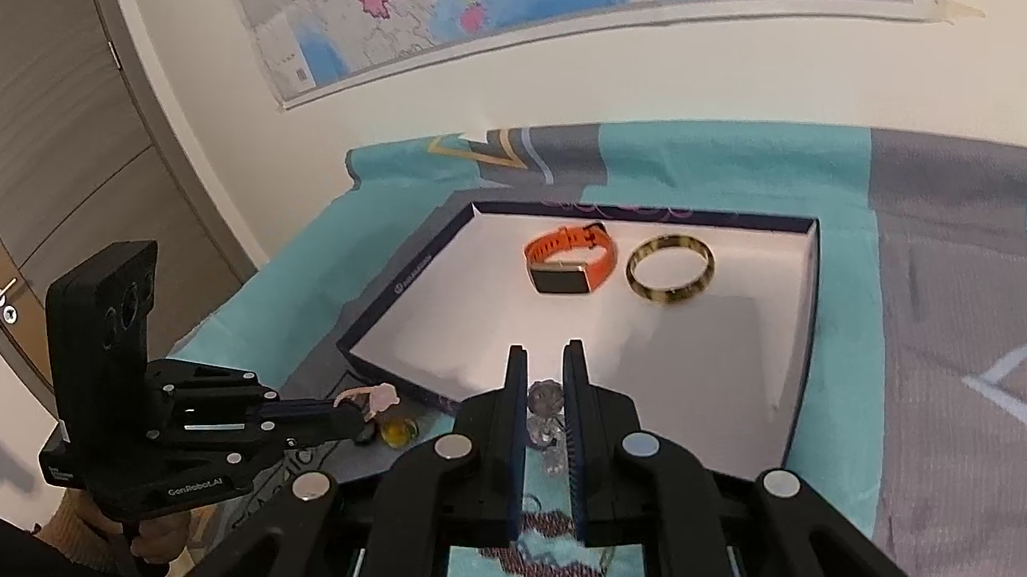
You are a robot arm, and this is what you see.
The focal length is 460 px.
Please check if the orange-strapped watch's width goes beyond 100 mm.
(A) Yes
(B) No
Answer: B
